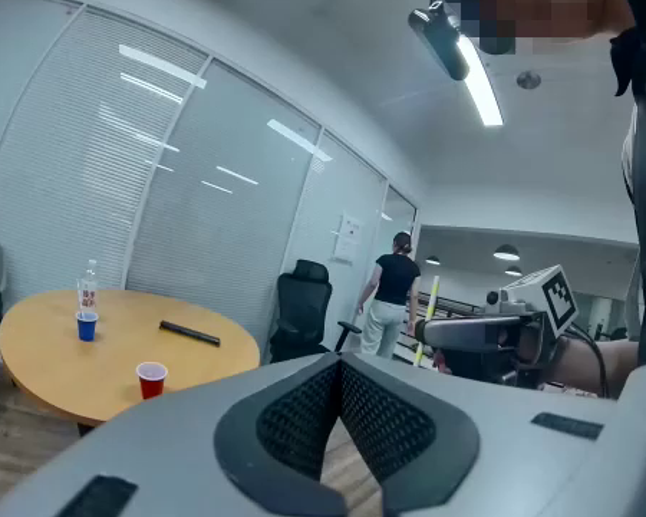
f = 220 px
The range from the camera to point (442, 264) is 15.6 feet.
From the lens, point (194, 216) is about 4.3 feet away.
Taking depth into account, point (358, 111) and point (494, 240) are 13.3 feet apart.
